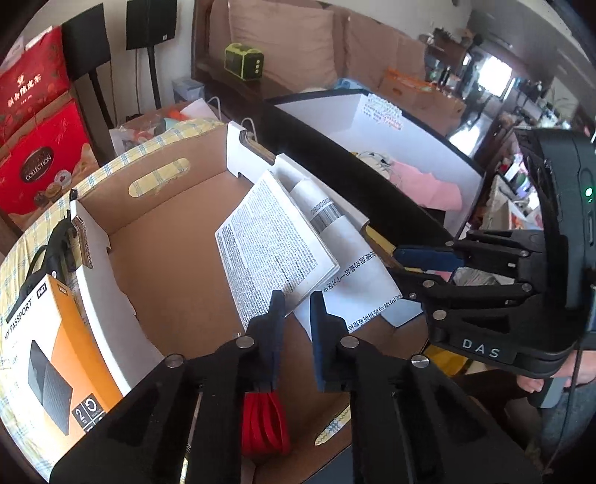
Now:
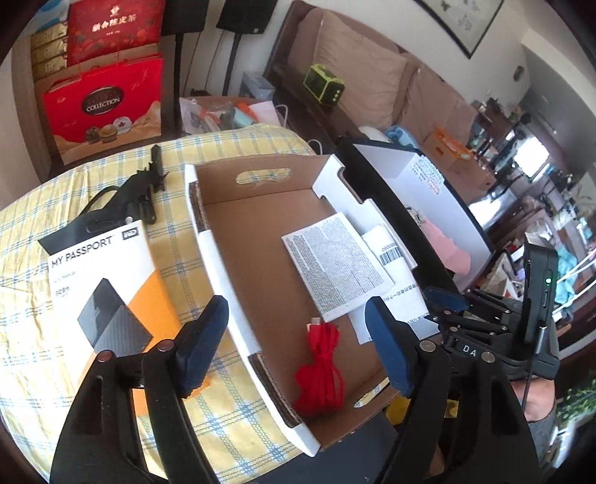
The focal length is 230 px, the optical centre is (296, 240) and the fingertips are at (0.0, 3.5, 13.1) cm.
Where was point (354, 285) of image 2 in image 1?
[280, 280]
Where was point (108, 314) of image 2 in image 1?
[42, 372]
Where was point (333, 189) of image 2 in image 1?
[243, 160]
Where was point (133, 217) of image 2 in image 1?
[55, 270]
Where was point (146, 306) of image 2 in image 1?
[62, 358]
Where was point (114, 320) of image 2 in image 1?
[46, 377]
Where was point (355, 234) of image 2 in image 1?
[283, 197]
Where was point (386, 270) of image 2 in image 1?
[322, 242]
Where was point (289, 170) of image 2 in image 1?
[183, 159]
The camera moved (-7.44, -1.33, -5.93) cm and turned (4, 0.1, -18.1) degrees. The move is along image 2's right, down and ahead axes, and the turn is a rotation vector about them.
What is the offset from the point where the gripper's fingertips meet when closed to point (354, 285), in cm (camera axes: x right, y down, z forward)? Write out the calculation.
Match in image 1: (280, 280)
Lens distortion: small
With the camera's turn undone = (280, 280) rotated by (-4, -0.1, 18.1) degrees = (265, 289)
Shift in x = 265 - 354 = -89 px
Pixels from centre = 265 - 296 = -31 px
Depth = (focal length · move right - pixels from centre · move ahead) / shift = (230 · (-7.44) - (-31) · (-5.93)) / (-89) = (-1711.2 - 183.83) / (-89) = -1895.03 / (-89) = 21.3 cm
Right of the camera ≈ 5.6 cm
Down from the camera ≈ 4.3 cm
From the fingertips = (right, down, depth) - fingertips = (5.6, 4.3, 21.3) - (0.0, 3.5, 13.1) = (5.6, 0.8, 8.2) cm
Between the fingers? no
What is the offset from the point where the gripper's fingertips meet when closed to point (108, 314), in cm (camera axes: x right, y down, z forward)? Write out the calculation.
Match in image 1: (42, 372)
Lens distortion: too large to triangulate
Depth by eye ≈ 11.4 cm
Right of the camera ≈ -13.0 cm
Down from the camera ≈ 5.2 cm
From the fingertips = (right, down, depth) - fingertips = (-13.0, 5.2, 11.4) - (0.0, 3.5, 13.1) = (-13.0, 1.7, -1.7) cm
Between the fingers? no
